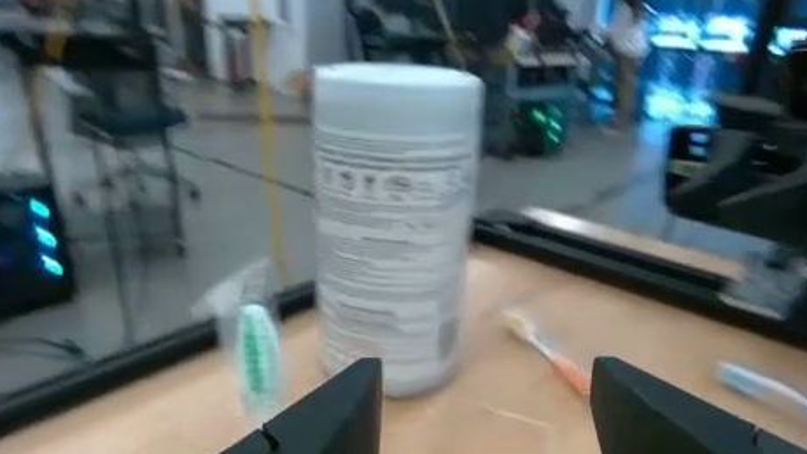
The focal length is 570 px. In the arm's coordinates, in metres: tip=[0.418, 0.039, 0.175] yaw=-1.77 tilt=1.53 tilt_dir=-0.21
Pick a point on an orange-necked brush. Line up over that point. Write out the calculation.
Orange-necked brush: at (559, 361)
Where the gripper would land: below the picture
Offset right in the picture ~ 0.106 m
Offset up in the picture ~ 0.294 m
Picture right, in the arm's axes = (cos(yaw), sin(yaw)) = (cos(-1.77), sin(-1.77)) = (-0.198, -0.980)
Picture up, in the arm's axes = (-sin(yaw), cos(yaw)) = (0.980, -0.198)
Move = offset right * picture right + offset up * picture up = 0.106 * (-0.198, -0.980) + 0.294 * (0.980, -0.198) = (0.267, -0.162) m
Target = tip + move = (0.418, 0.039) + (0.267, -0.162) = (0.685, -0.123) m
Length of the move = sqrt(0.267**2 + (-0.162)**2) = 0.312 m
Already lined up (within 0.02 m)? 0.312 >= 0.02, so no
